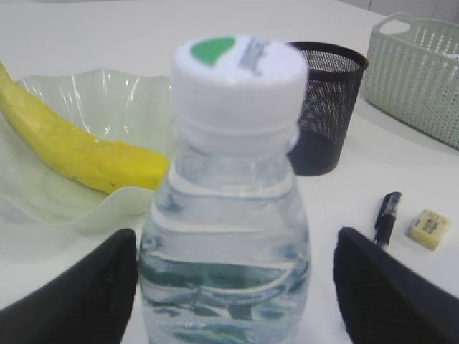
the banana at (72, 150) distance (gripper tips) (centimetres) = 21.7
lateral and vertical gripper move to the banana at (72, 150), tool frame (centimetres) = left: 13.1 and down: 2.4
